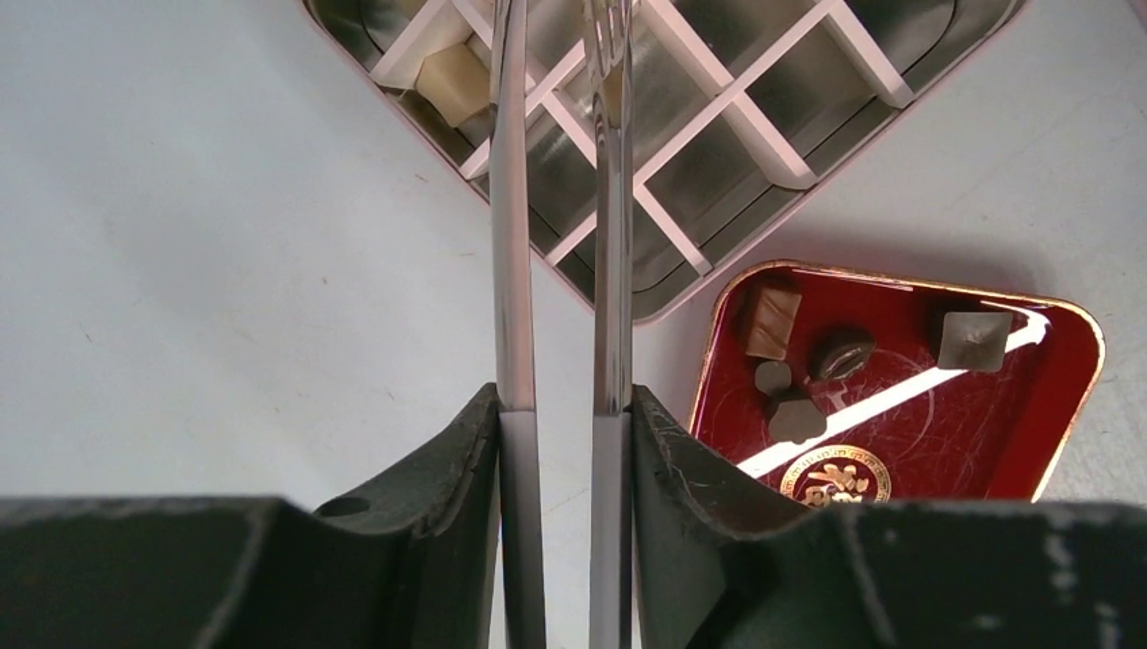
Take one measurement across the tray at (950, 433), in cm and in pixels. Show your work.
Actual size ≈ 16.6 cm
Edges: (702, 368), (1074, 422)
Apparent size = √((1074 - 702)² + (422 - 368)²) = 376 px
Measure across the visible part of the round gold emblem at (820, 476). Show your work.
Actual size ≈ 5.2 cm
Edges: (782, 480), (886, 470)
Apparent size = √((886 - 782)² + (480 - 470)²) = 104 px
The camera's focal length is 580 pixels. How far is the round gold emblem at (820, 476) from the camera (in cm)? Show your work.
Distance = focal length × actual size / apparent size = 580 × 5.2 / 104 = 29.0 cm
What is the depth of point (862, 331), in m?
0.269
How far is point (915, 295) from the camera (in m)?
0.263
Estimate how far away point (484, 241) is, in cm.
28.0
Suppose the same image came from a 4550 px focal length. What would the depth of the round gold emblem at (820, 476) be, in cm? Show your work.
Distance = focal length × actual size / apparent size = 4550 × 5.2 / 104 = 227.5 cm
